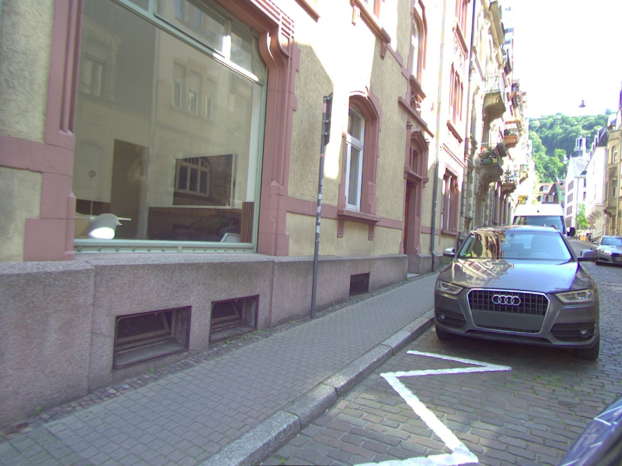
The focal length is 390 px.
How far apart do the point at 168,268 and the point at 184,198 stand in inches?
183

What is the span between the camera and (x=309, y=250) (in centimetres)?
603

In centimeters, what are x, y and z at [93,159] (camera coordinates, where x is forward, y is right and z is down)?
(759, -437, -144)

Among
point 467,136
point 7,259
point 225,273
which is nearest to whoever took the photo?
point 7,259

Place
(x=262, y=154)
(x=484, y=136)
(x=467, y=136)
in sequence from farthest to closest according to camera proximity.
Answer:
(x=484, y=136) → (x=467, y=136) → (x=262, y=154)

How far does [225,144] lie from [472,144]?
41.9ft

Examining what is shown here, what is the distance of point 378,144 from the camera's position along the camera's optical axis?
26.9 ft

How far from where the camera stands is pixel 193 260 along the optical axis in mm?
3867

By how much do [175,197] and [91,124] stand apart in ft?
6.89

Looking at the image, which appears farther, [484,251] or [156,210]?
[156,210]

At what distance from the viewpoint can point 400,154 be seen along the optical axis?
9456 millimetres

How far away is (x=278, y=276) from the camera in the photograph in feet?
16.7

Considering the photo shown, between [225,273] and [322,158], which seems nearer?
[225,273]

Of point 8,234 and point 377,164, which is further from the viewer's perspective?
point 377,164

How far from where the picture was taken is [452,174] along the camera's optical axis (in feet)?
48.9

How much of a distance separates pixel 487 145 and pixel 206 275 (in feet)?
69.5

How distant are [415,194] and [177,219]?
667cm

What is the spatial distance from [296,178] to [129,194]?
6.51 m

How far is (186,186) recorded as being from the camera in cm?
796

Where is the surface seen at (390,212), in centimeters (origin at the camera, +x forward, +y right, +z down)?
(899, 183, -46)

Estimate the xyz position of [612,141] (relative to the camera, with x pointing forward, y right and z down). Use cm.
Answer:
(4192, 3180, -930)

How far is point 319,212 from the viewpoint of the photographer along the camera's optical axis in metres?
6.19

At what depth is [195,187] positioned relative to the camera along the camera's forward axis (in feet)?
25.5
